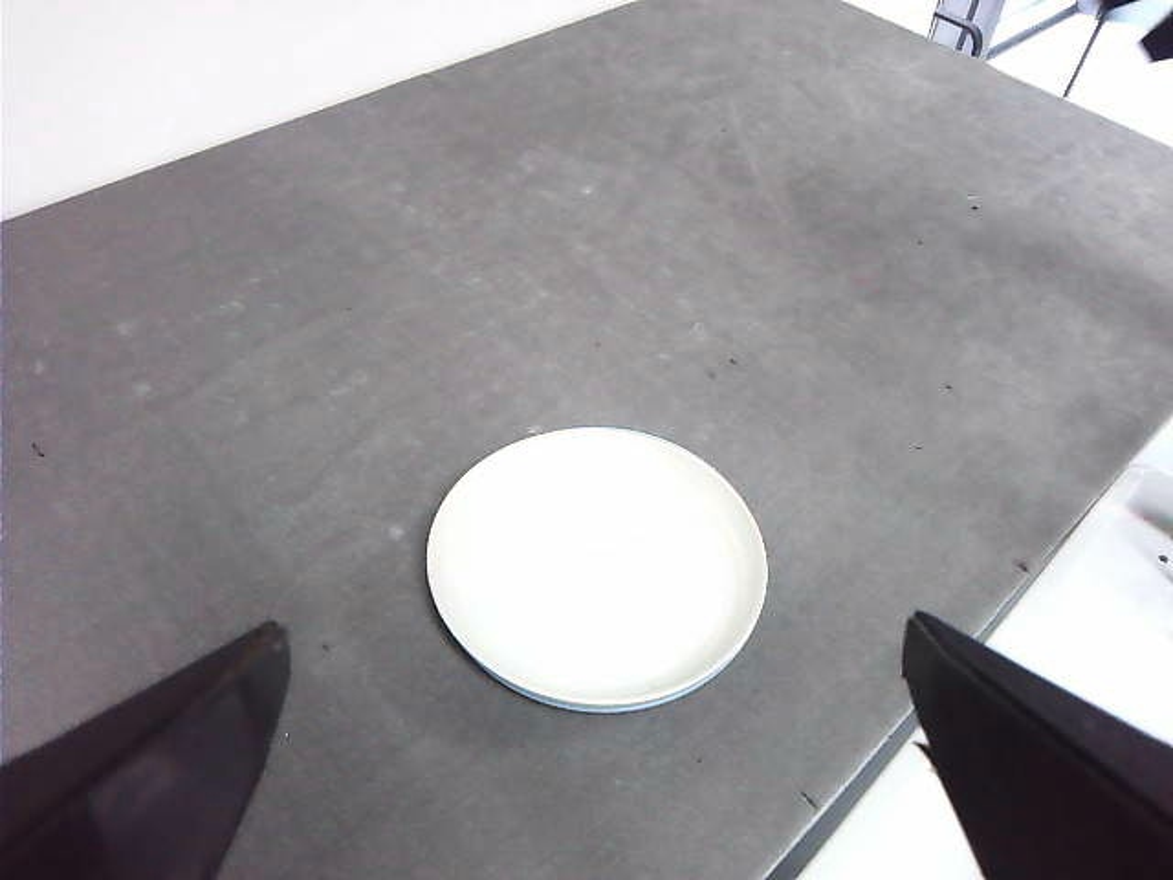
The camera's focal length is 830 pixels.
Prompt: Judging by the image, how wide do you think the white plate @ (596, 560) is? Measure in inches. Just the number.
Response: 8.2

